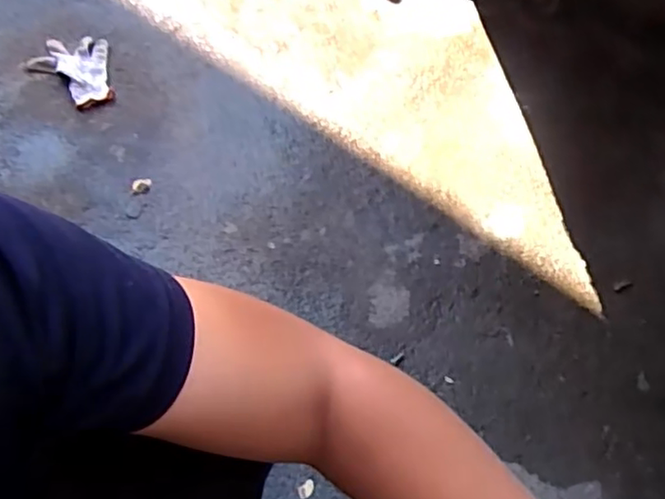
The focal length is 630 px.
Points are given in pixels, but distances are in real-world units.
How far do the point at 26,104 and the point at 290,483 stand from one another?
30.19 inches

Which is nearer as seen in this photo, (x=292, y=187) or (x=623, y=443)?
(x=623, y=443)

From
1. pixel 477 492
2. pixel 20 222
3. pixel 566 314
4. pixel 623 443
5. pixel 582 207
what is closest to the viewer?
pixel 20 222

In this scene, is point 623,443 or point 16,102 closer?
point 623,443

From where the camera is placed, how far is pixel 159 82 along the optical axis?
1.15m

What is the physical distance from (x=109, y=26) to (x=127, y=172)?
14.14 inches

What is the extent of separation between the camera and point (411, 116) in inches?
44.66

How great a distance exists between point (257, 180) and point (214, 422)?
2.348ft

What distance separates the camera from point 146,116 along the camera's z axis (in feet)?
3.57

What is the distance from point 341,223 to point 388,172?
0.453ft

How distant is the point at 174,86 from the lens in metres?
1.15

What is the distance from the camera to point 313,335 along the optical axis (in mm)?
413

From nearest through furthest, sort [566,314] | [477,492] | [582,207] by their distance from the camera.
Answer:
[477,492]
[566,314]
[582,207]

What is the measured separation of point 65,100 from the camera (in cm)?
108.3

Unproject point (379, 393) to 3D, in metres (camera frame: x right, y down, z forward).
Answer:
(0.029, 0.089, 0.395)

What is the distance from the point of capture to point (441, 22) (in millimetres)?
1268

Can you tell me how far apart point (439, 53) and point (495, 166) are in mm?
268

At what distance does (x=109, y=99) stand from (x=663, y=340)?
97.5 centimetres

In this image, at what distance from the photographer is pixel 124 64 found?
3.802 ft

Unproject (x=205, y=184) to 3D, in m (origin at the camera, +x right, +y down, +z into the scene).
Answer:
(-0.207, -0.106, 1.033)

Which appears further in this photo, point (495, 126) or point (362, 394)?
point (495, 126)

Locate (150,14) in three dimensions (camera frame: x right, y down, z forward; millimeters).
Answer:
(-355, -457, 1234)

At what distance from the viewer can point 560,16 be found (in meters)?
1.25
